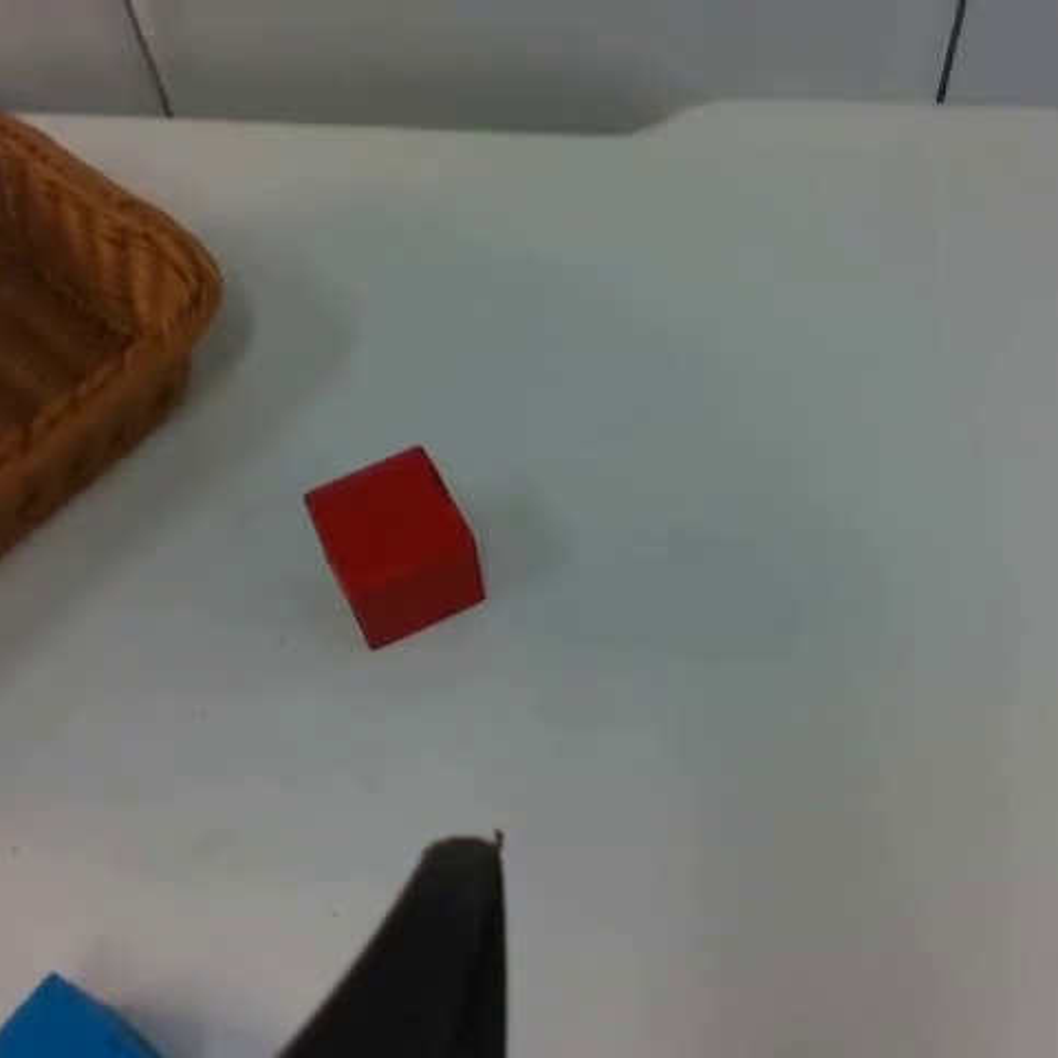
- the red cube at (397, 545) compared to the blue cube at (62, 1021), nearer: The blue cube
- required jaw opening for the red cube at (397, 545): 0.051 metres
